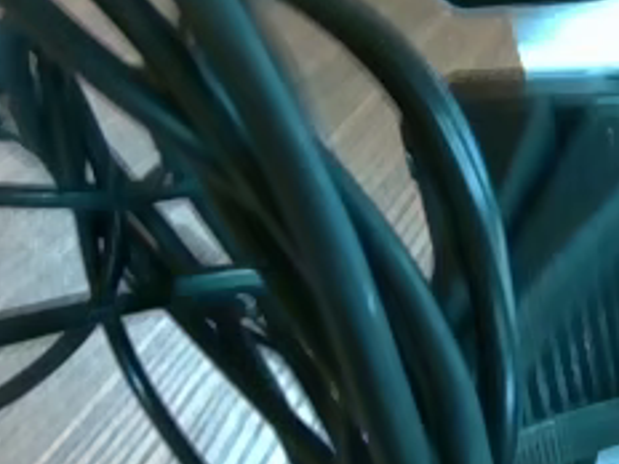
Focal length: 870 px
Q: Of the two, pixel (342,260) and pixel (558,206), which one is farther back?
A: Pixel (558,206).
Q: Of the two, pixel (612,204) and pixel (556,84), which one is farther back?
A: Pixel (556,84).
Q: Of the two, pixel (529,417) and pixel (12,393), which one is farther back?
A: Pixel (12,393).
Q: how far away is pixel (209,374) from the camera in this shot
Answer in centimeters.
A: Approximately 37.4 cm.
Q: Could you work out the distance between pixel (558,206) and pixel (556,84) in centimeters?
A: Approximately 3.7 cm.
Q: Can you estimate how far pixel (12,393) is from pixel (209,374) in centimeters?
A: Approximately 7.8 cm.
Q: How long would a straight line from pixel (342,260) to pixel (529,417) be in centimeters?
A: Approximately 7.6 cm.
